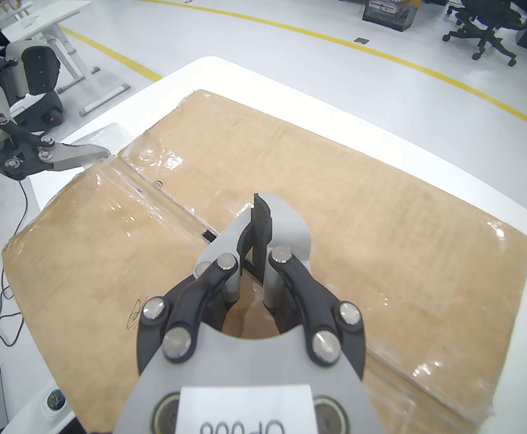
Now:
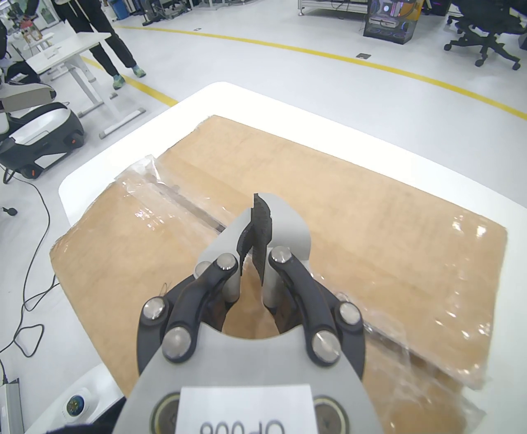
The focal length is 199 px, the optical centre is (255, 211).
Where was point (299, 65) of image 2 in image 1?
[295, 46]
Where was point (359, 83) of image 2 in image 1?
[356, 69]
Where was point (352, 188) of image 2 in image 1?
[364, 184]
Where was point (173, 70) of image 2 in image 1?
[160, 44]
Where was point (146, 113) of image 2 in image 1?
[131, 89]
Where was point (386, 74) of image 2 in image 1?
[384, 61]
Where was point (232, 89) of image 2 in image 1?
[223, 66]
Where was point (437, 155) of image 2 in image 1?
[430, 148]
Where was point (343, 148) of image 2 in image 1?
[342, 136]
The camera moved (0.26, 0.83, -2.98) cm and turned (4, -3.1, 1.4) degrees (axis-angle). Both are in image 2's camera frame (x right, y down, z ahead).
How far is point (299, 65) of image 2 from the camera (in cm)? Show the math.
Match in image 1: (295, 46)
Lens distortion: too large to triangulate
Depth by eye ~ 184.0 cm
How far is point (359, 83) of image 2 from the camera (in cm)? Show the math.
Match in image 1: (356, 69)
Lens distortion: too large to triangulate
Depth by eye ~ 154.3 cm
